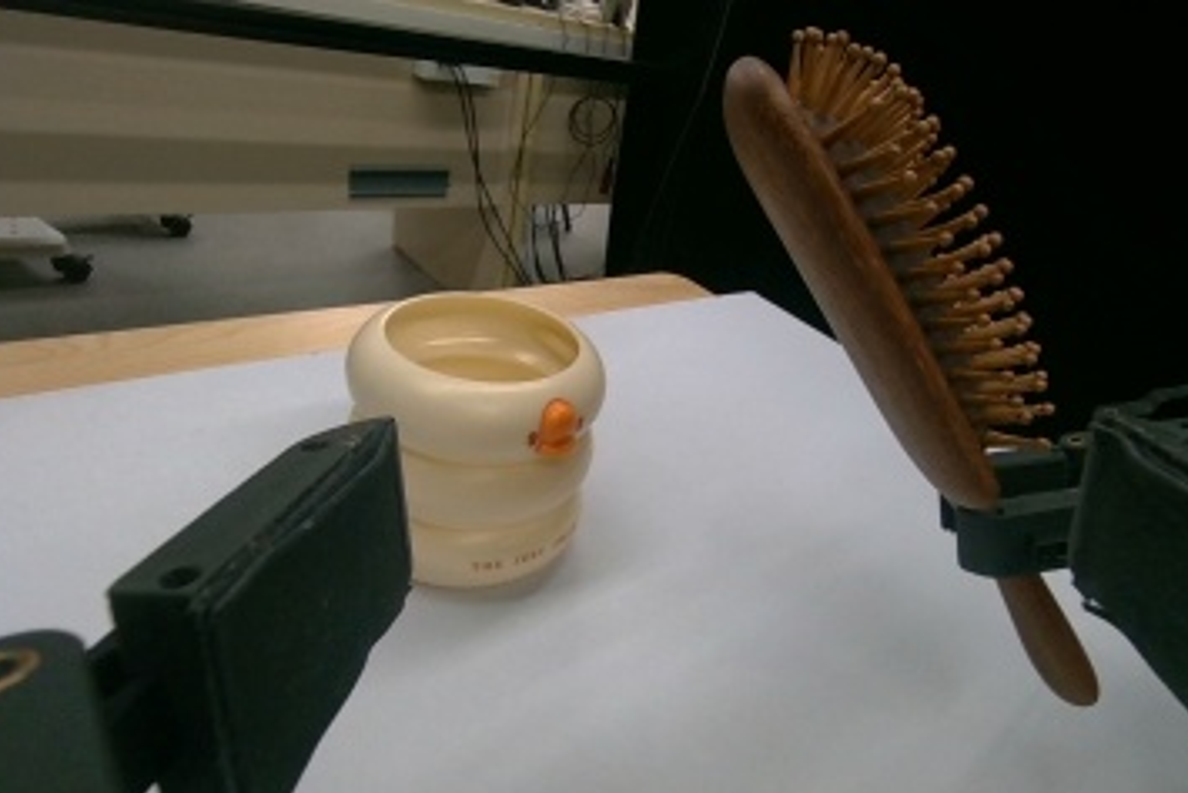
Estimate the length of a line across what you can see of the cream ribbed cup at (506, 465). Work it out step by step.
True size ~ 12.3 cm
Edges: (441, 297), (543, 562)
Apparent size = sqrt((543 - 441)**2 + (562 - 297)**2) = 284 px
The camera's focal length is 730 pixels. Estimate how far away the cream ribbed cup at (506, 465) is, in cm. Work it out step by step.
Depth = focal length * true size / apparent size = 730 * 12.3 / 284 = 31.6 cm
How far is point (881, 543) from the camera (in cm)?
40.0
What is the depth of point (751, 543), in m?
0.38
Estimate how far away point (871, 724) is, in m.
0.29
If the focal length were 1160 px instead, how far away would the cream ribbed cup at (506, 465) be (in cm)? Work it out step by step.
Depth = focal length * true size / apparent size = 1160 * 12.3 / 284 = 50.2 cm
